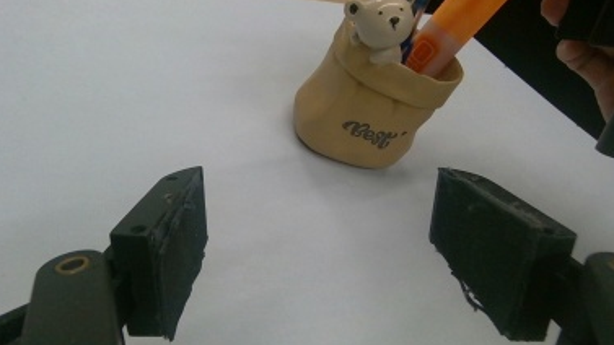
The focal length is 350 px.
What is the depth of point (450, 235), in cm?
9.9
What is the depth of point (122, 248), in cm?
6.6
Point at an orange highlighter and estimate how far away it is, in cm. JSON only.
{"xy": [469, 7], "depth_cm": 19.4}
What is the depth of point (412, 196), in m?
0.246
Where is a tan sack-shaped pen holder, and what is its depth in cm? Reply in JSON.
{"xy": [365, 103], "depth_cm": 20.1}
